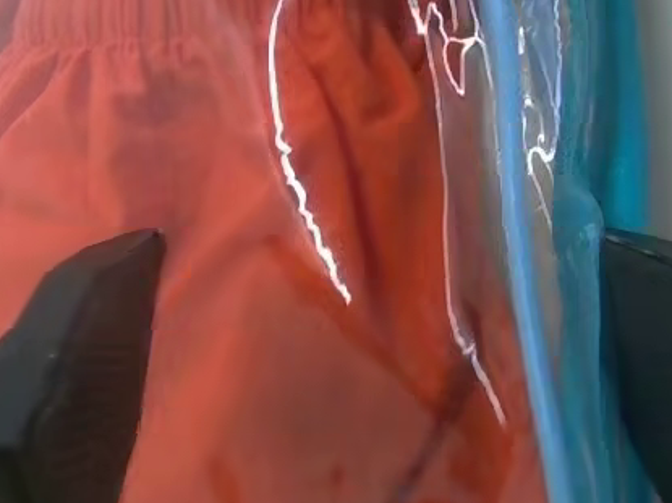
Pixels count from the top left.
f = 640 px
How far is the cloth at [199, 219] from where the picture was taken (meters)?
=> 0.117 meters
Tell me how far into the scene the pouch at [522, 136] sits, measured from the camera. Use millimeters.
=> 94 millimeters
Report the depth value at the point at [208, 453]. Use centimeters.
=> 10.4 centimeters
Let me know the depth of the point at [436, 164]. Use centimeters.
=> 10.4 centimeters
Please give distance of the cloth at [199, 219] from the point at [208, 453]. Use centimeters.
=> 4.1 centimeters
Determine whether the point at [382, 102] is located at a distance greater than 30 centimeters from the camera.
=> no
